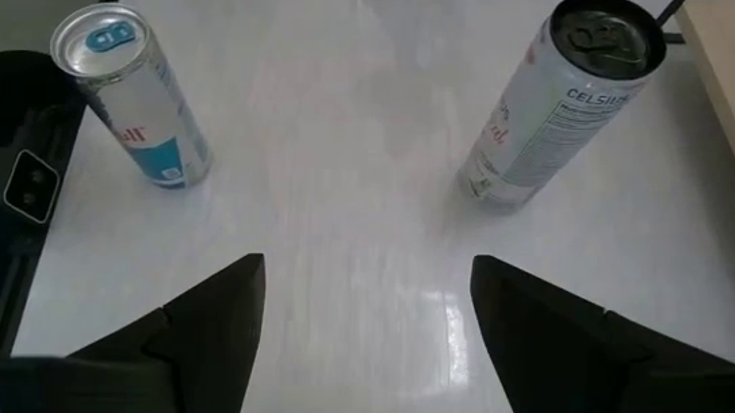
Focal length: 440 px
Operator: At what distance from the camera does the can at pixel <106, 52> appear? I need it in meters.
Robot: 0.233 m
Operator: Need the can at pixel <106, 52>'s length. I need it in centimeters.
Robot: 13.8 cm
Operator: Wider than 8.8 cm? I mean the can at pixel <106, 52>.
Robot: no
